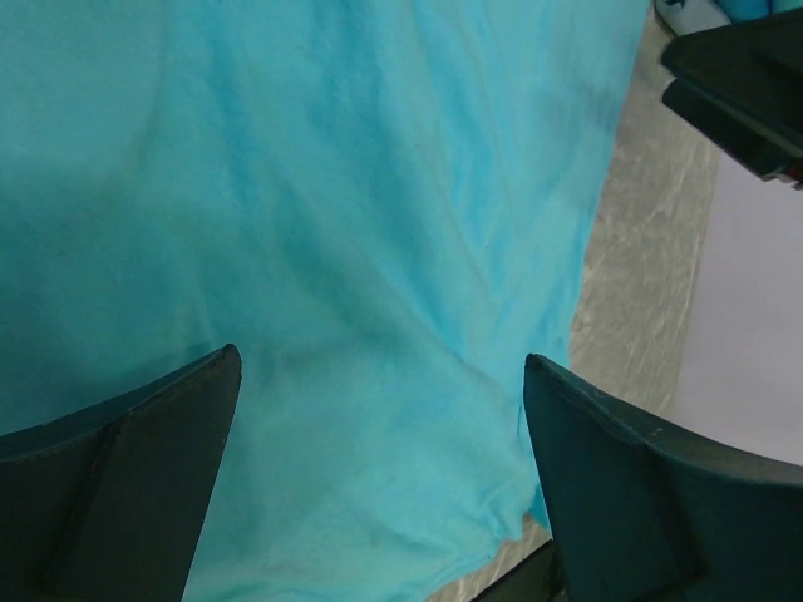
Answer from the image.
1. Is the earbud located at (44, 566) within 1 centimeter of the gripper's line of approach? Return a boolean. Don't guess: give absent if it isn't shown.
absent
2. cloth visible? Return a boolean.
true
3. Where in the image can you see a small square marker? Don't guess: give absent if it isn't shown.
absent
